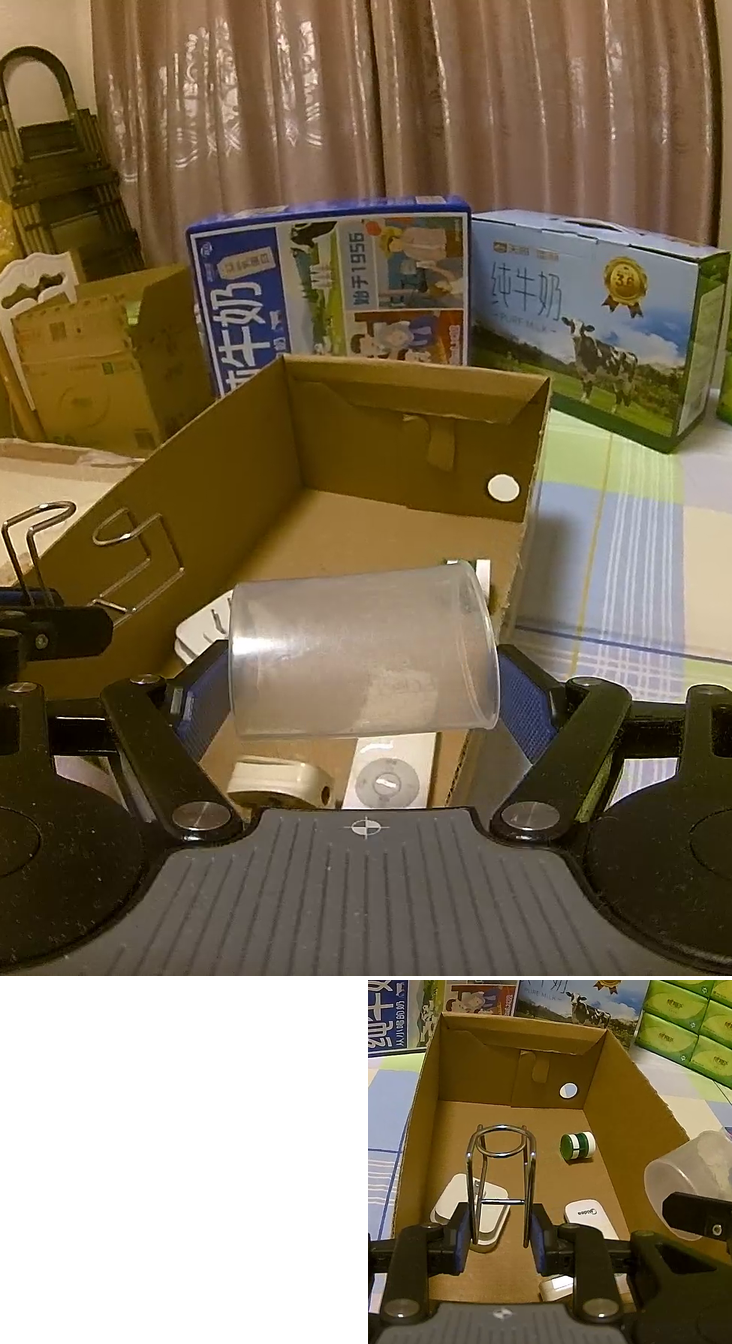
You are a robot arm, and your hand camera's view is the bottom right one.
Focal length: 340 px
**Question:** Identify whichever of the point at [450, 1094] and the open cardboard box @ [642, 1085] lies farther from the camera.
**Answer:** the point at [450, 1094]

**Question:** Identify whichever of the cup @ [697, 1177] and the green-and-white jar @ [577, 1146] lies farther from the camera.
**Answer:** the green-and-white jar

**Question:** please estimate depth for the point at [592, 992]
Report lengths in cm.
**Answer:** about 54.6 centimetres

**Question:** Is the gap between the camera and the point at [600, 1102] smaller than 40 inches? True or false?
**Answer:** true

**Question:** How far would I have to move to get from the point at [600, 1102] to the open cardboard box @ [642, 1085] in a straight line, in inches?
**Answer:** about 4.1 inches

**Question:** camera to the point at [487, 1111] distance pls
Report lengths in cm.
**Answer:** about 43.8 centimetres

